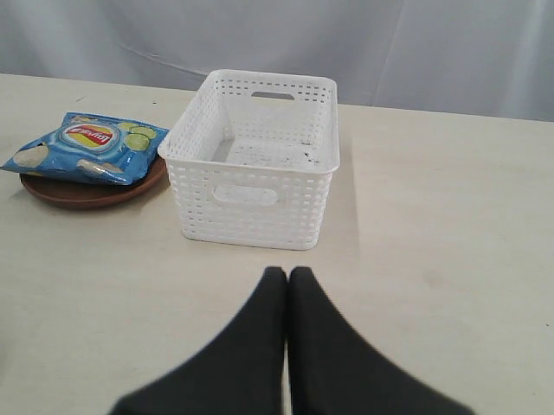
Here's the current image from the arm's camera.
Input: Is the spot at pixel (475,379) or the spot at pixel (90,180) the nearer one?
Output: the spot at pixel (475,379)
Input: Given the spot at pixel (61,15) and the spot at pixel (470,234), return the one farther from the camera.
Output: the spot at pixel (61,15)
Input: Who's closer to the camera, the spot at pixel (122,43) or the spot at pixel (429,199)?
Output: the spot at pixel (429,199)
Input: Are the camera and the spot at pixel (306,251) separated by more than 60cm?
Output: no
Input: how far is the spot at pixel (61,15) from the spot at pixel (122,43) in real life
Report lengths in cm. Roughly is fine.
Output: about 14cm
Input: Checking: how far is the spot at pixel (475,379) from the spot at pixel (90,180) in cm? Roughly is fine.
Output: about 37cm
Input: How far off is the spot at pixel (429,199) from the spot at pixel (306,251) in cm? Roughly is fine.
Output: about 17cm
